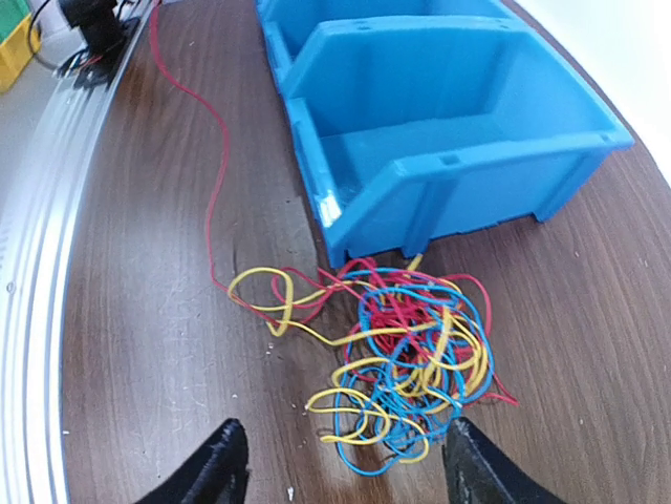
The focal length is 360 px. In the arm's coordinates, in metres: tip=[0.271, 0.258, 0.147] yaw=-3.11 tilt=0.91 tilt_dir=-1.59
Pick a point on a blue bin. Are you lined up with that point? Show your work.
Blue bin: pixel (438, 126)
Where the gripper would land if lowered straight down: (333, 433)
Offset right in the picture ≈ 0.106 m
Offset up in the picture ≈ 0.274 m
Picture right, in the arm's axes = (cos(yaw), sin(yaw)) = (cos(-3.11), sin(-3.11)) = (-1.000, -0.032)
Picture up, in the arm's axes = (-sin(yaw), cos(yaw)) = (0.032, -1.000)
Move = offset right × picture right + offset up × picture up = 0.106 × (-1.000, -0.032) + 0.274 × (0.032, -1.000) = (-0.097, -0.277) m
Target = tip + move = (0.271, 0.258) + (-0.097, -0.277) = (0.174, -0.019) m
Distance to move = √((-0.097)² + (-0.277)²) = 0.293 m
Lined up (within 0.02 m)? 0.293 ≥ 0.02, so no
